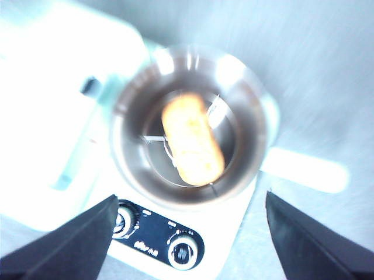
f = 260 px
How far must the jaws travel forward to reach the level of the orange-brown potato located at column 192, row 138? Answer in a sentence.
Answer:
Along where the gripper points, the separation between its tips and the orange-brown potato located at column 192, row 138 is 0.129 metres.
